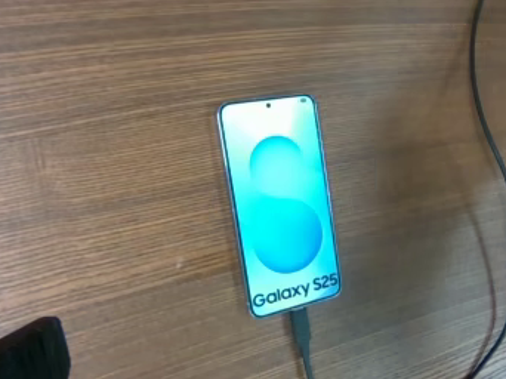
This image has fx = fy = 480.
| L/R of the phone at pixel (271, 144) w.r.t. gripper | left |
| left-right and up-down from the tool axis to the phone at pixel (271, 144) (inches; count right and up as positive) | -0.9, -2.1 |
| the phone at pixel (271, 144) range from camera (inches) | 12.8 |
